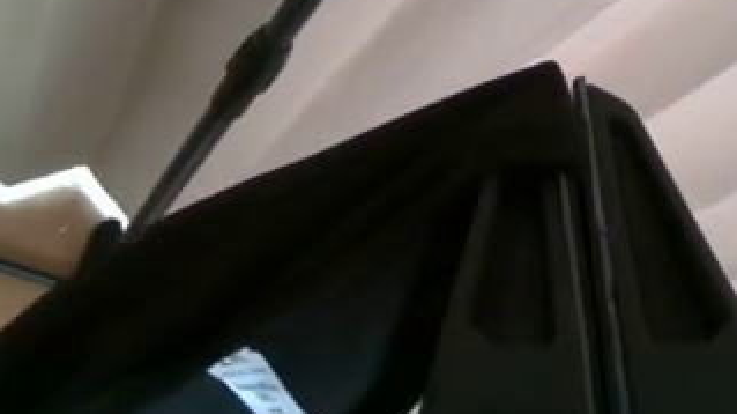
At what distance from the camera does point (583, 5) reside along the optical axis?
0.757 meters

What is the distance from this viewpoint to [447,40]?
2.819ft

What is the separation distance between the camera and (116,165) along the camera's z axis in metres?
1.220

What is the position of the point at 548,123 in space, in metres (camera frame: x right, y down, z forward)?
(0.027, -0.012, 0.108)

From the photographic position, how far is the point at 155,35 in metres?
0.929

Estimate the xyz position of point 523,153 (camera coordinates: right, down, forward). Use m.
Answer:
(0.022, -0.008, 0.107)

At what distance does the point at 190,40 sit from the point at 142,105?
18.0 centimetres

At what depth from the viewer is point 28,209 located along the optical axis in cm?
119.3

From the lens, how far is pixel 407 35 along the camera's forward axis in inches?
34.42

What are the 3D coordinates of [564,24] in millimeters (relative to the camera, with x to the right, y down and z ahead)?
(213, -199, 785)

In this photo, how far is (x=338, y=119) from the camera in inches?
41.55

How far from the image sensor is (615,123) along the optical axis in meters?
0.112

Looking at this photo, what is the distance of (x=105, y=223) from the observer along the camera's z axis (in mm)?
1242
